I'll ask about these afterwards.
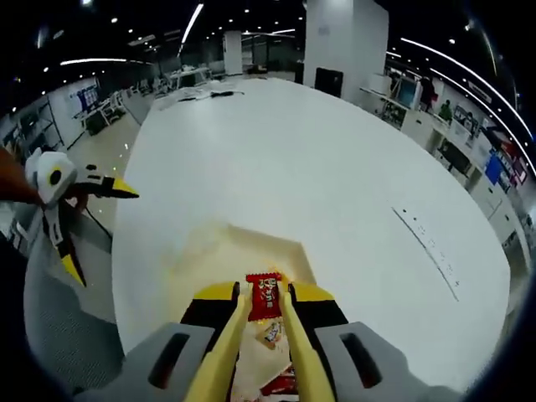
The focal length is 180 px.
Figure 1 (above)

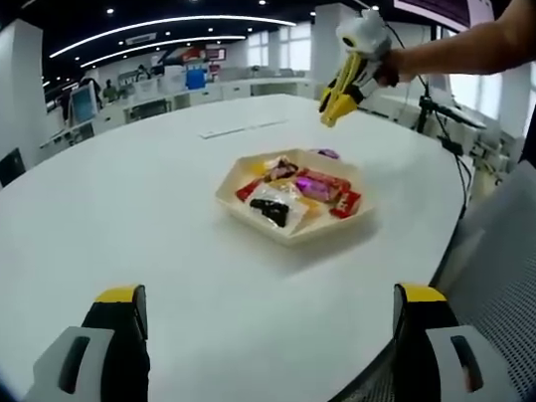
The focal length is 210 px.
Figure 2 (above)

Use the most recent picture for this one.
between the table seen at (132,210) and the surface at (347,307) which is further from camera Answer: table seen at (132,210)
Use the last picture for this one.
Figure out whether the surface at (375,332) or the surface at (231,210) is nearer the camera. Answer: surface at (375,332)
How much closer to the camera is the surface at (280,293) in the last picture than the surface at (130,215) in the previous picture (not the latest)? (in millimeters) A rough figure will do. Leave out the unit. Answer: 117
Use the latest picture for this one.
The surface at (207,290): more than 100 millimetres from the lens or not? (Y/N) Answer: Y.
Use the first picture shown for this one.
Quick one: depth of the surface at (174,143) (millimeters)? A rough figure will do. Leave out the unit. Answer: 496
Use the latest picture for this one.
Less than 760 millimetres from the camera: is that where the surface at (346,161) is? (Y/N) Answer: Y.
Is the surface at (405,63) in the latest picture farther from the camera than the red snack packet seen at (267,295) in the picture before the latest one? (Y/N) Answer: Y.
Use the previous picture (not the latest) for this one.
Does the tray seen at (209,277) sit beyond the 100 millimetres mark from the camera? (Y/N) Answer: Y.
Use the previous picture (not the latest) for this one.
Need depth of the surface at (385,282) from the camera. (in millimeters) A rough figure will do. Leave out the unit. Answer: 217
